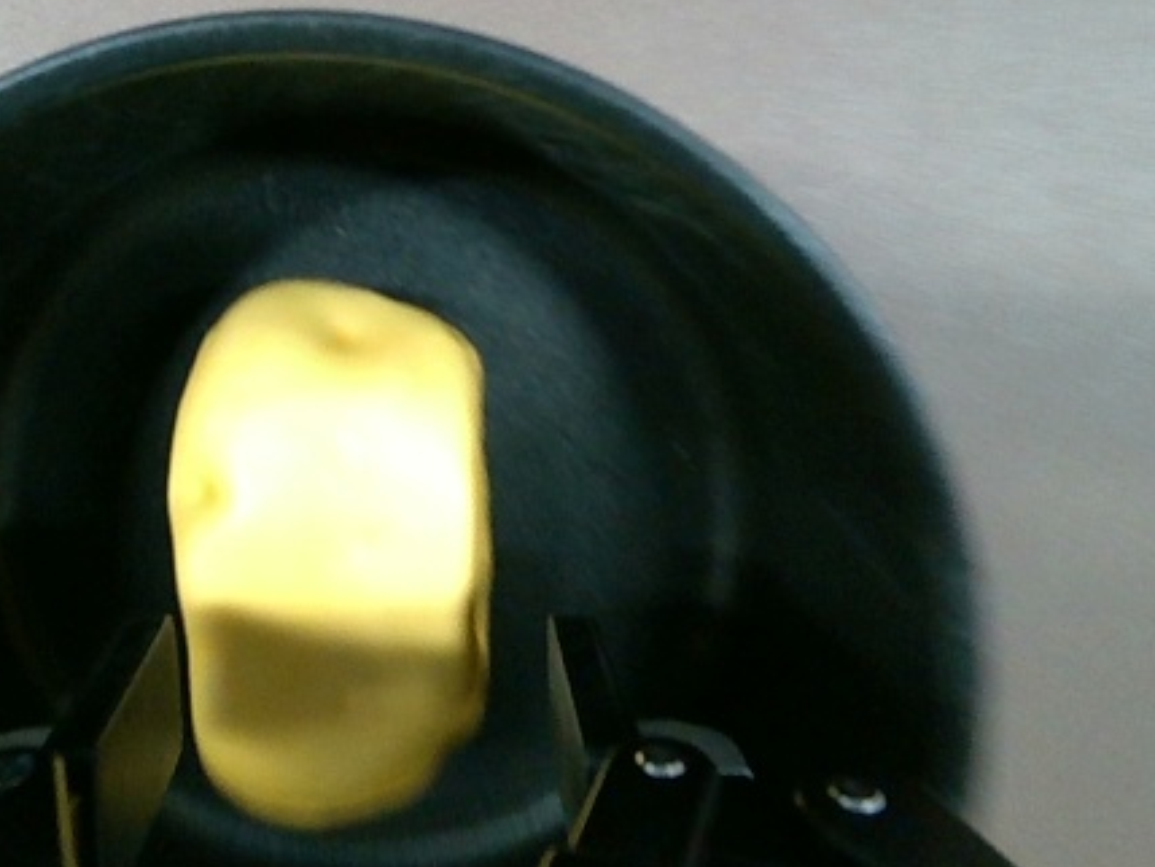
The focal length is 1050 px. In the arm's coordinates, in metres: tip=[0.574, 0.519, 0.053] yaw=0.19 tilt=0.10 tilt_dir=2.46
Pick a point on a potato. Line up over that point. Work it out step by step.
Potato: at (329, 537)
Where the gripper would land: (362, 653)
Error right in the picture ~ -0.004 m
Error up in the picture ~ 0.019 m
Picture right, in the arm's axes = (cos(yaw), sin(yaw)) = (cos(0.19), sin(0.19)) = (0.982, 0.189)
Picture up, in the arm's axes = (-sin(yaw), cos(yaw)) = (-0.189, 0.982)
Move = error right * picture right + error up * picture up = -0.004 * (0.982, 0.189) + 0.019 * (-0.189, 0.982) = (-0.008, 0.018) m
Goal = tip + move = (0.574, 0.519) + (-0.008, 0.018) = (0.566, 0.537) m
Distance to move = sqrt((-0.008)**2 + 0.018**2) = 0.01970 m
Lined up before the move (within 0.02 m)? 0.01970 < 0.02, so yes
